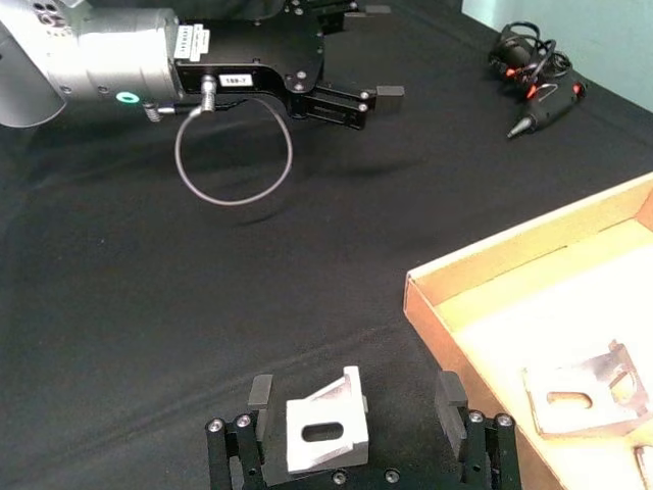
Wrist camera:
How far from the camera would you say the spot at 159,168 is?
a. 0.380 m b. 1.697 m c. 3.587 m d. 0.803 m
a
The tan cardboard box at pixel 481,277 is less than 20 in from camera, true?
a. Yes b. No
a
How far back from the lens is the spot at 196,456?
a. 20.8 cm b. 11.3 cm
a
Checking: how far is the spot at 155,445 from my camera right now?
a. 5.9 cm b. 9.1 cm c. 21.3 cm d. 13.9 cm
c
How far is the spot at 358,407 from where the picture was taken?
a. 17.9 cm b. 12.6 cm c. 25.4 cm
a
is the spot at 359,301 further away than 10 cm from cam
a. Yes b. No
a
